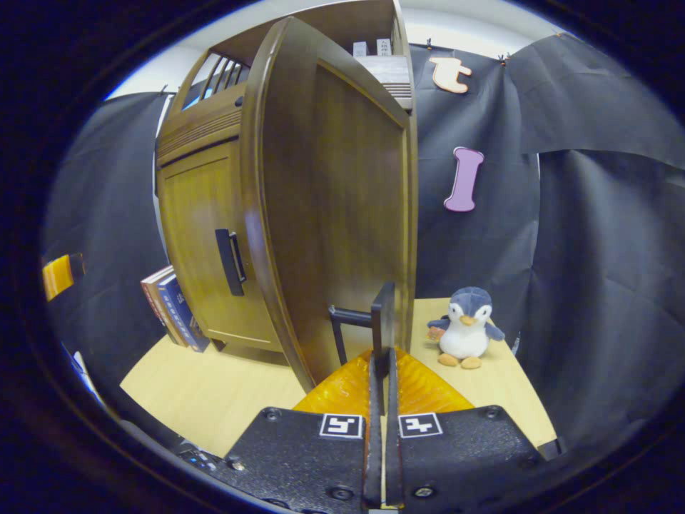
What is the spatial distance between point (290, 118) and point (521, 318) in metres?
1.238

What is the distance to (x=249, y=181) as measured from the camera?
98 mm

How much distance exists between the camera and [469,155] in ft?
2.334

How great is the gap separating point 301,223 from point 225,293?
415 mm

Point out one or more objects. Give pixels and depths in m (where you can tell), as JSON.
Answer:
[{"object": "wooden floor", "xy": [208, 392]}, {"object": "plush penguin", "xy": [465, 328], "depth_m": 0.435}]

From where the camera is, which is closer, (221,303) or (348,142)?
(348,142)

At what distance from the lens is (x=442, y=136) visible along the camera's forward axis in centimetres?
71.6

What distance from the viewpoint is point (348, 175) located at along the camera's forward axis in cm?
16.7

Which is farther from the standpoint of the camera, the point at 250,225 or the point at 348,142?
the point at 348,142

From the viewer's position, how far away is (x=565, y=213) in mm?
496

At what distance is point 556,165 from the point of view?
19.13 inches

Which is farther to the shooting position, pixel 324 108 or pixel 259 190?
pixel 324 108

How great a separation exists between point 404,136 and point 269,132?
25.4 centimetres

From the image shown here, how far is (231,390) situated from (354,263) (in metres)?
0.529

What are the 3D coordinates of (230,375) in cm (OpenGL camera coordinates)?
(-32.3, -35.0, -48.3)

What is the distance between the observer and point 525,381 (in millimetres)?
322

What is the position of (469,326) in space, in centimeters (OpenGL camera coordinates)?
(27.8, -17.9, -42.9)

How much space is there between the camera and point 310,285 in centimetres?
14.0
